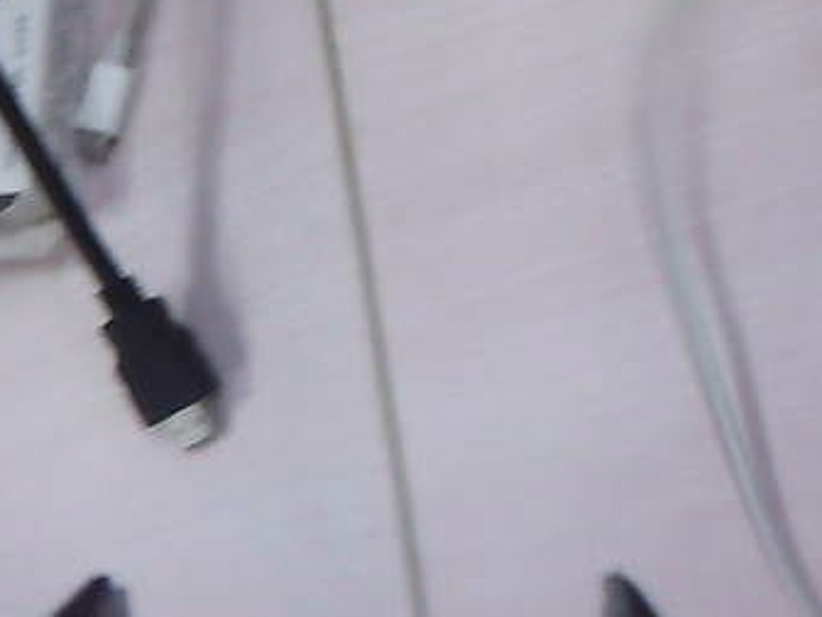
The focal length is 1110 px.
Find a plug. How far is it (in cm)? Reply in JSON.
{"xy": [165, 368], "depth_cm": 28.1}
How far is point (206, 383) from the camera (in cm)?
28.6
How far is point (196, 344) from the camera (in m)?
0.291
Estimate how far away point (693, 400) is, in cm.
25.7
